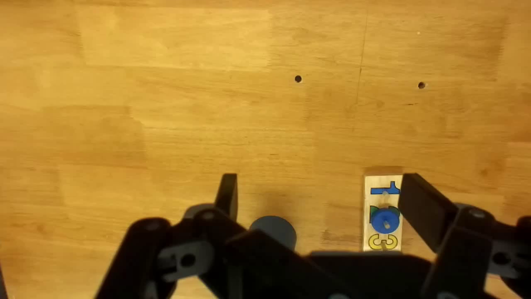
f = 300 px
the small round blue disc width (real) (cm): 3.9
